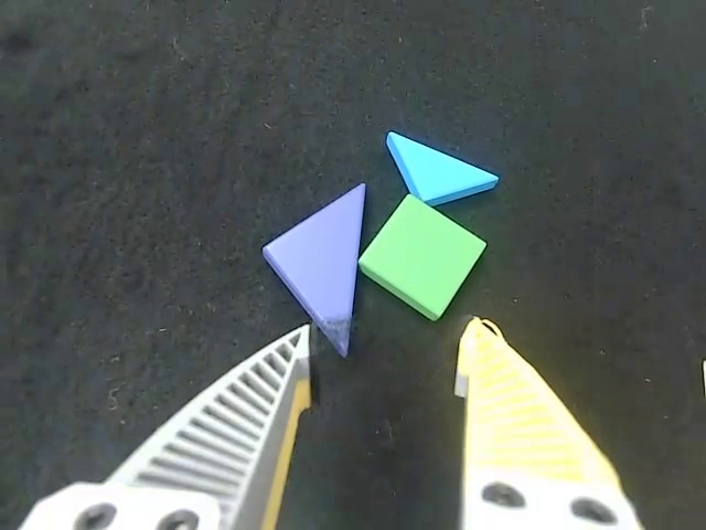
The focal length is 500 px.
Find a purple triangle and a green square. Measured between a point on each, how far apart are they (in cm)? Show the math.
Purple triangle: pixel (320, 260), depth ≈ 17.6 cm
Green square: pixel (423, 253), depth ≈ 18.0 cm
Offset across the image ≈ 3.7 cm
Depth offset = 18.0 - 17.6 = 0.4 cm
Distance = √(offset across the image² + depth offset²) = √(3.7² + 0.4²) = 3.7 cm
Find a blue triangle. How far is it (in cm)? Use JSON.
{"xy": [438, 170], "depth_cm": 19.5}
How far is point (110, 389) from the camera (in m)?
0.164
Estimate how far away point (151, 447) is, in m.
0.086
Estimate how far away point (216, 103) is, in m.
0.209
